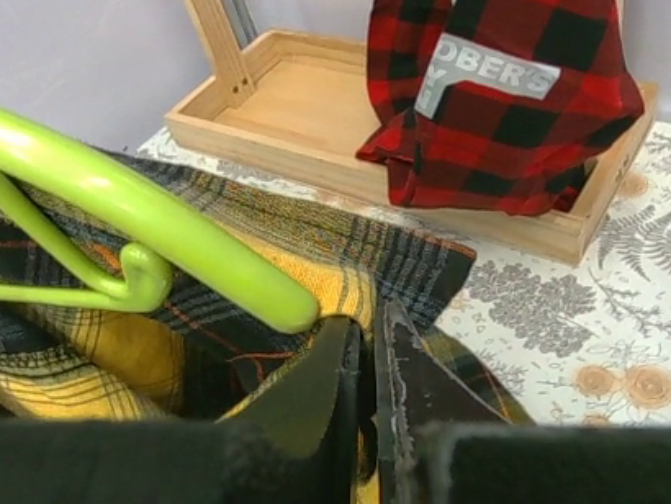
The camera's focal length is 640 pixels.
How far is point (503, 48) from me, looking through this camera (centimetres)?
about 37.3 cm

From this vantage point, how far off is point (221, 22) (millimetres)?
about 858 mm

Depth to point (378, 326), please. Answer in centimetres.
about 12.5 cm

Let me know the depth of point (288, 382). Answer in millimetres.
about 96 mm

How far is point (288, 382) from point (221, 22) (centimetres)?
about 84.2 cm

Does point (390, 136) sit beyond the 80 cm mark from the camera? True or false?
false

